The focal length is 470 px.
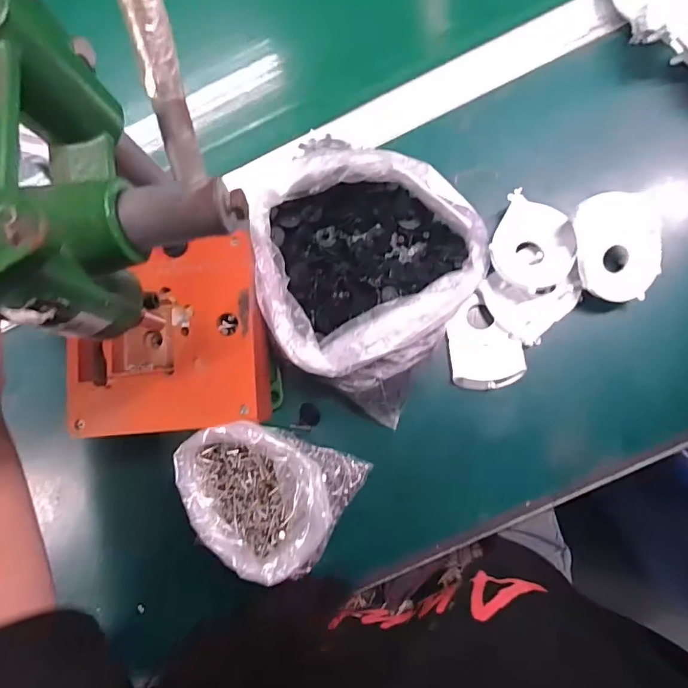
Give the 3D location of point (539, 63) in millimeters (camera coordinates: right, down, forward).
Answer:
(180, -259, 434)

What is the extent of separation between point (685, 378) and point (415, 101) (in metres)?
0.341

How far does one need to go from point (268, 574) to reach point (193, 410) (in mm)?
128

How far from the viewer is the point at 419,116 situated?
0.440 metres

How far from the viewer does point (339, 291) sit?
40.8 cm

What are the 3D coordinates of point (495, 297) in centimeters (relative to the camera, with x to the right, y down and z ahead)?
(13.1, -4.1, 40.7)

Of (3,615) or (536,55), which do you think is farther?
(536,55)

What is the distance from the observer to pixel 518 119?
1.402 feet

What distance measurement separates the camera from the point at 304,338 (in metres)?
0.373

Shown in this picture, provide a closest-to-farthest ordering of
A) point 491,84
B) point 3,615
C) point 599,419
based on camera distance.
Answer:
point 3,615
point 599,419
point 491,84

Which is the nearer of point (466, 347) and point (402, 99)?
point (466, 347)

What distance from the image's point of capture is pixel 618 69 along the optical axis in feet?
1.387

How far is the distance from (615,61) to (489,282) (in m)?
0.234

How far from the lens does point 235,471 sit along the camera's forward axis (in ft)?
1.199

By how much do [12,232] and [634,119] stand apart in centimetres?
47.2

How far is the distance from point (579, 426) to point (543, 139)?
25.5 cm

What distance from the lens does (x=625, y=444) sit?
0.386 meters

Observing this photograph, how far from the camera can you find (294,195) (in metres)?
0.391

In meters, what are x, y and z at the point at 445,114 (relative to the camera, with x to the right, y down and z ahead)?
(0.094, -0.214, 0.438)

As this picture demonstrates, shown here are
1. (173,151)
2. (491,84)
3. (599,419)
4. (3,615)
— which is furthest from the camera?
(491,84)

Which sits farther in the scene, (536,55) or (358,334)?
(536,55)

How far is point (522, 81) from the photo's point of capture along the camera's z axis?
434mm

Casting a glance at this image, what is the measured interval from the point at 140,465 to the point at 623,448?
431mm
